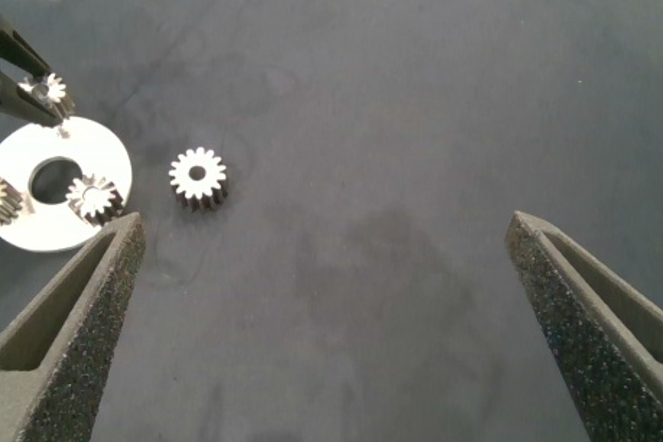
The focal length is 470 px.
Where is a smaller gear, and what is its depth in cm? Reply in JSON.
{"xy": [94, 198], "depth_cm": 39.8}
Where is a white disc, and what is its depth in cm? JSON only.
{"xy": [46, 228], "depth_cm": 41.4}
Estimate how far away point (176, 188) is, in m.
0.411
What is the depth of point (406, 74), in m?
0.485
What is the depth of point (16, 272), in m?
0.410
